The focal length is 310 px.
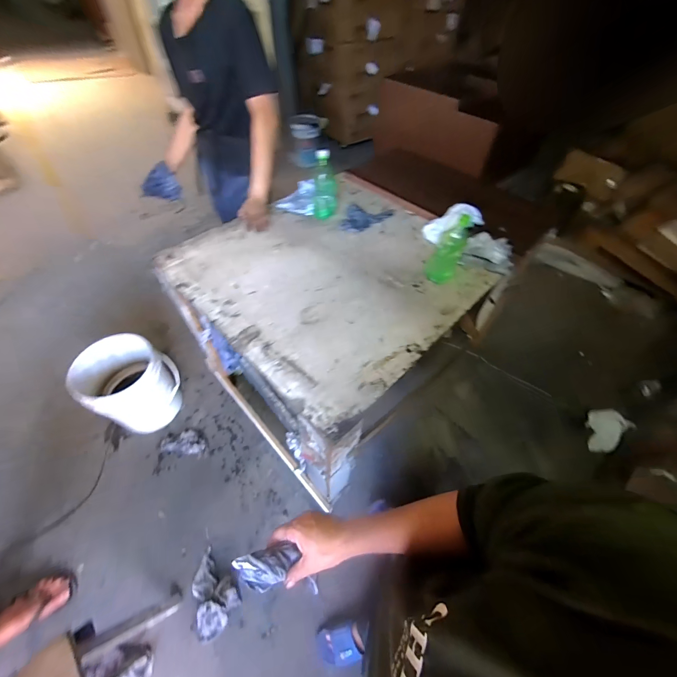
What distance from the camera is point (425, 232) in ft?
3.41

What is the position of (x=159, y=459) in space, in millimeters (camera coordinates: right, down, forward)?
(-790, 534, 1354)

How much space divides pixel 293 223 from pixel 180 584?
53.23 inches

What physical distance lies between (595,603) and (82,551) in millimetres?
1601

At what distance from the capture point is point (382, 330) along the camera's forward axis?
30.95 inches

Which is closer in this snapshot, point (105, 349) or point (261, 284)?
point (261, 284)

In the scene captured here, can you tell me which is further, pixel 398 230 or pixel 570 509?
pixel 398 230

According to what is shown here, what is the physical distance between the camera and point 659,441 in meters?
1.19

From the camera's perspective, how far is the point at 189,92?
1.14m

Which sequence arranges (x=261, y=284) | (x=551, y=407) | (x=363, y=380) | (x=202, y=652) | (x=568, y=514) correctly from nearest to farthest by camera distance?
(x=568, y=514) < (x=363, y=380) < (x=261, y=284) < (x=202, y=652) < (x=551, y=407)

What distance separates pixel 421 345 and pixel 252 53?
1040 mm

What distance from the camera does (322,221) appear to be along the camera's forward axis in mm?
1079

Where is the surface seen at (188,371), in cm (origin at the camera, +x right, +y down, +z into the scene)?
(-81.6, 17.8, 166.7)

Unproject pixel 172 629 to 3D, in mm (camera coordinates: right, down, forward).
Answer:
(-552, 967, 1018)

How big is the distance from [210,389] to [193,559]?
71.7cm

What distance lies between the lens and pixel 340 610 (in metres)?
1.10

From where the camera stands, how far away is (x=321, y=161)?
99.1 cm

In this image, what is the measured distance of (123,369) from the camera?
1407 millimetres

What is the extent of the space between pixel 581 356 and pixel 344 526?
2.08 m

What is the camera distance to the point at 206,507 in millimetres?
1266

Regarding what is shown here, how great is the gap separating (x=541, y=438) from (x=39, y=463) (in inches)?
89.97

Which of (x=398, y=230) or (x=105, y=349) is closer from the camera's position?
(x=398, y=230)

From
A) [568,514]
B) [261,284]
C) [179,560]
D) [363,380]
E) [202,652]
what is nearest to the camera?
[568,514]
